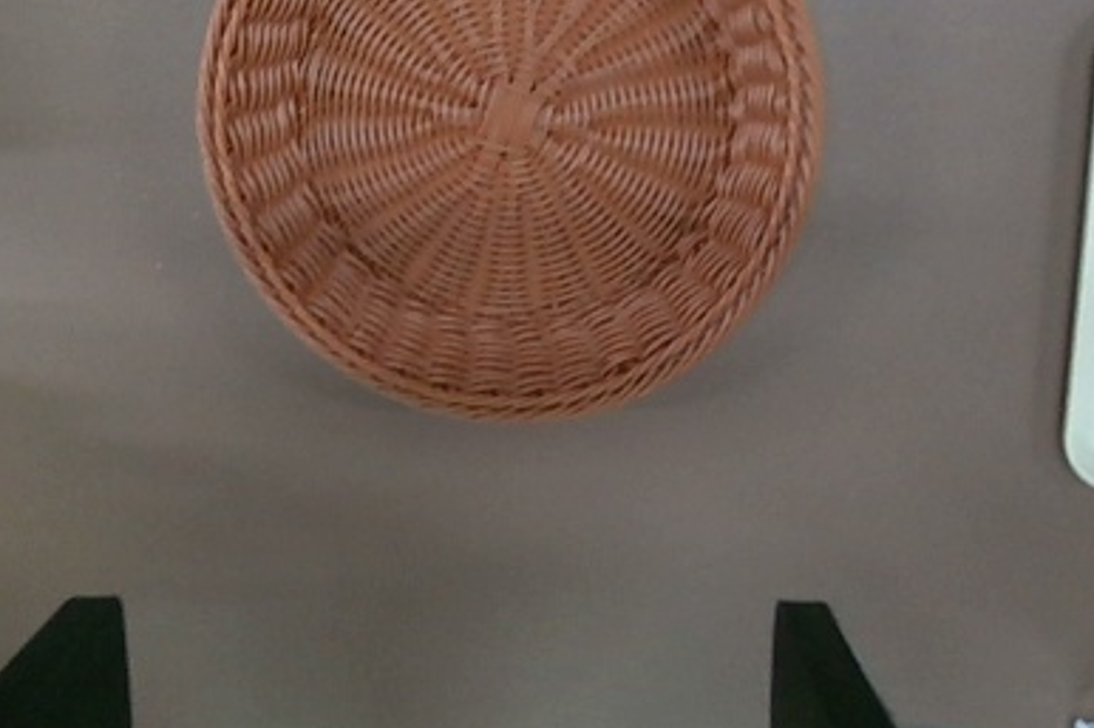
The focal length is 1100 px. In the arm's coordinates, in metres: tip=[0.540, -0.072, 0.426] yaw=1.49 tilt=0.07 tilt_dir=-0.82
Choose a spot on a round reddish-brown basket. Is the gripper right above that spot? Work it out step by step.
Round reddish-brown basket: at (511, 77)
Where the gripper would land: (550, 192)
Gap right in the image ≈ -0.020 m
Gap up in the image ≈ 0.059 m
Image right, in the arm's axes = (cos(yaw), sin(yaw)) = (cos(1.49), sin(1.49)) = (0.081, 0.997)
Image up, in the arm's axes = (-sin(yaw), cos(yaw)) = (-0.997, 0.081)
Move = gap right · image right + gap up · image up = -0.020 · (0.081, 0.997) + 0.059 · (-0.997, 0.081) = (-0.060, -0.015) m
Target = tip + move = (0.540, -0.072) + (-0.060, -0.015) = (0.480, -0.087) m
Distance to move = √((-0.060)² + (-0.015)²) = 0.062 m
Lined up (within 0.02 m)? 0.062 ≥ 0.02, so no
